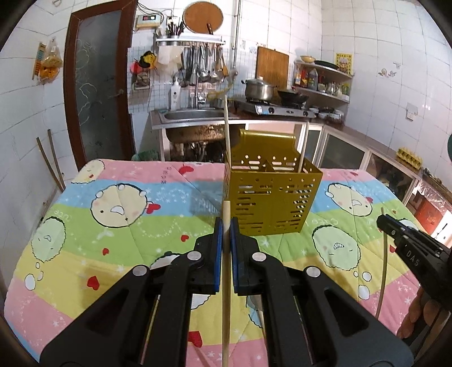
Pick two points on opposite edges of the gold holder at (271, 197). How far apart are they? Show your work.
Physical size ≈ 17.5 cm
Edges: (265, 235), (279, 136)
Apparent size = √((279 − 265)² + (235 − 136)²) = 100 px
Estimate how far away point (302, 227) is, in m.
0.313
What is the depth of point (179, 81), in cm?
124.5
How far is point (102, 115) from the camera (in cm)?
114.2
